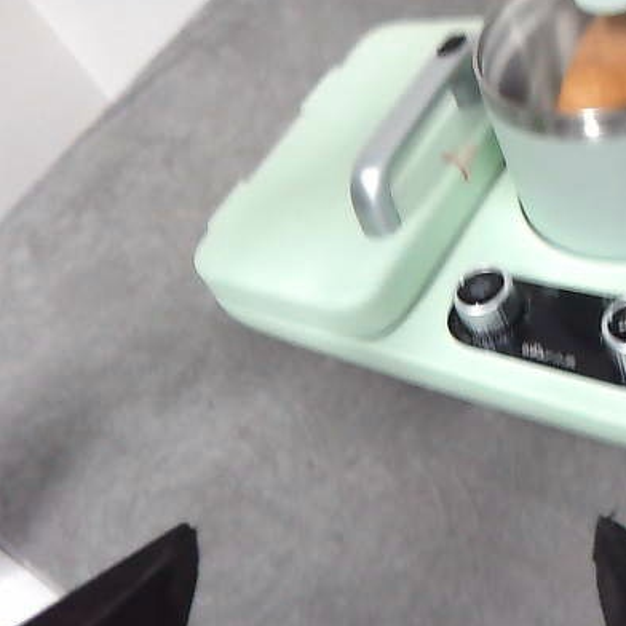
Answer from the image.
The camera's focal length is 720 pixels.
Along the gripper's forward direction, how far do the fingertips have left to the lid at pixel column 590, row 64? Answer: ~27.2 cm
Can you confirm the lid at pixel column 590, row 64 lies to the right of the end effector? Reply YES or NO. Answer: YES
